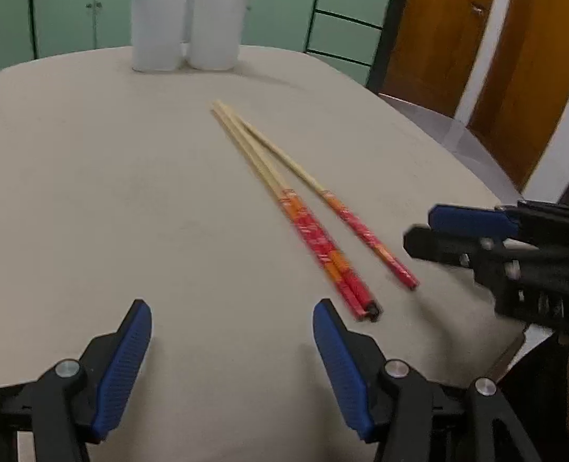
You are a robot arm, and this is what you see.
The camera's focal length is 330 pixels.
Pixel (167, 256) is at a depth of 0.16 metres.
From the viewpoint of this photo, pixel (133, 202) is 0.18 metres away.
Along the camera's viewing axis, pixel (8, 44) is 1.09 metres out.
